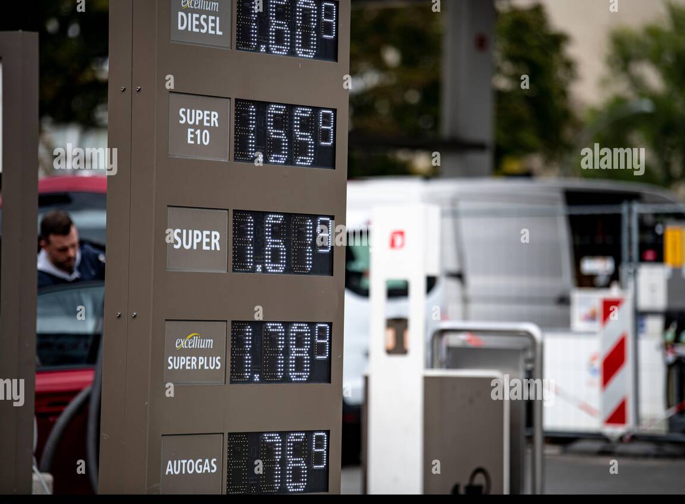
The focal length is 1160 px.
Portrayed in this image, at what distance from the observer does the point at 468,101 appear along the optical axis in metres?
21.6

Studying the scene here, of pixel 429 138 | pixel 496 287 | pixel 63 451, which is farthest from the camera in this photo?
pixel 429 138

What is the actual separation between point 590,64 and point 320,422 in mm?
77415

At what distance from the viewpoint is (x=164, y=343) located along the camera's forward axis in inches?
204

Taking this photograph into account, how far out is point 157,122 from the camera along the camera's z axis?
5174 mm

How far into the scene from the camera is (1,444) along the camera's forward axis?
6.06 meters

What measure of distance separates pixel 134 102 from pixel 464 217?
9712 mm

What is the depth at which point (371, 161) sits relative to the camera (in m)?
34.3

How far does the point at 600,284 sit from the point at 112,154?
36.3ft

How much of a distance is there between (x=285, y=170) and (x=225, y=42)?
65cm

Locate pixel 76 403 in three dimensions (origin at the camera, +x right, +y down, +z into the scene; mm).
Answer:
(-1852, 1050, 8045)

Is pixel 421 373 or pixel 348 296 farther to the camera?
pixel 348 296

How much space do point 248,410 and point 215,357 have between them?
29 cm

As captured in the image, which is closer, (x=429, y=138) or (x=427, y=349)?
(x=427, y=349)

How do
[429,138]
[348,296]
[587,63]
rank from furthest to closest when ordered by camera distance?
[587,63] → [429,138] → [348,296]

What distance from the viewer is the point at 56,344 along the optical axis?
8402mm

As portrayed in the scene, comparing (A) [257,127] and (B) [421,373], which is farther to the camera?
(B) [421,373]

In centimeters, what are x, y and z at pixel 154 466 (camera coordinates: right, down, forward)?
(-84, 96, 517)

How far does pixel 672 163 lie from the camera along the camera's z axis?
167ft

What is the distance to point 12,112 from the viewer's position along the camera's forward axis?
20.3ft

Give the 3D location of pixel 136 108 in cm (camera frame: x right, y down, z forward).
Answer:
(-92, -64, 516)

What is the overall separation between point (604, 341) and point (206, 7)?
8346mm

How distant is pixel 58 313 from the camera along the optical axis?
8451 millimetres
